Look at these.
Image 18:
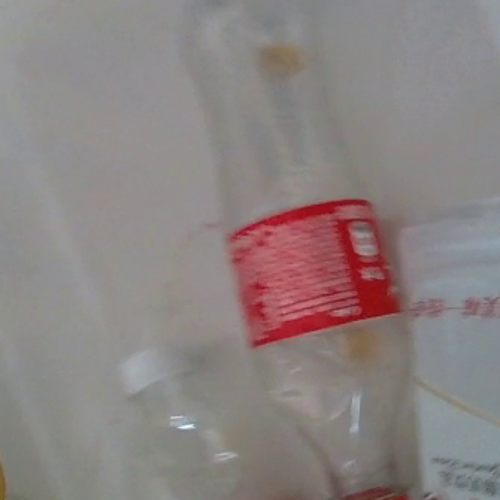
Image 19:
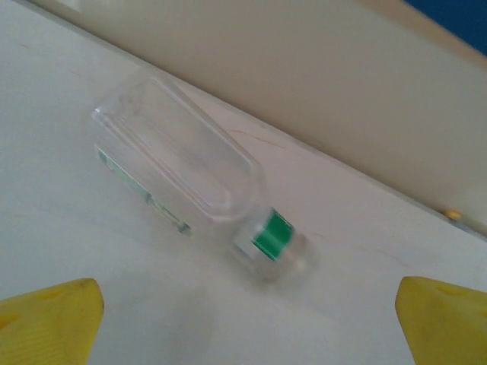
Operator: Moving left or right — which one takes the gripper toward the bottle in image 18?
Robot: right
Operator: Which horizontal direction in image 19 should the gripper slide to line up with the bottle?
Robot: left
